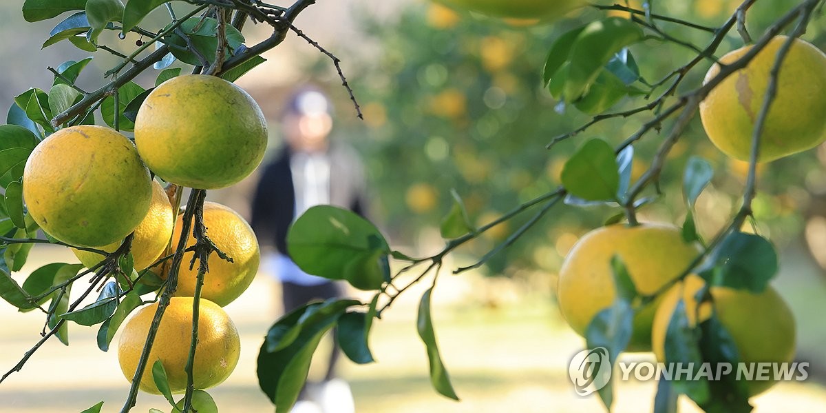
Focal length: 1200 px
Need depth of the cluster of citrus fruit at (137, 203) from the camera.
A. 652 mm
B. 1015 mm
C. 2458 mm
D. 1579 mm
B.
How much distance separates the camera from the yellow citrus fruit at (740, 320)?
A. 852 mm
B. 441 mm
A.
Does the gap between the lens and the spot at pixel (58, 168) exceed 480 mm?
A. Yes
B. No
A.
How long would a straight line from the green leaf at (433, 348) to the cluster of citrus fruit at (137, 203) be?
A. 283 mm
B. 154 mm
A.
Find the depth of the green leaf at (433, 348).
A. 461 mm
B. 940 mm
B.
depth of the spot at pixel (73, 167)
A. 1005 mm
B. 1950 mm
A.
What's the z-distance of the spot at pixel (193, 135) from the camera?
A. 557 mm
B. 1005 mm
B.
